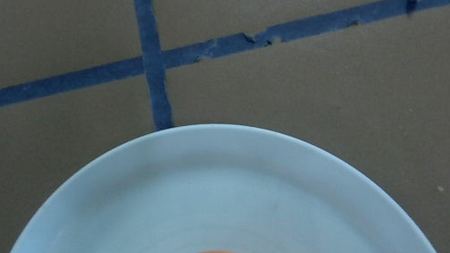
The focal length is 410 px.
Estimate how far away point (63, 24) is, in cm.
22.2
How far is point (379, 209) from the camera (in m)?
0.161
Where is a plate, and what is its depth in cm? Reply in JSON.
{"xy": [214, 190], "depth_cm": 18.5}
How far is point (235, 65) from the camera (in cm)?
20.2
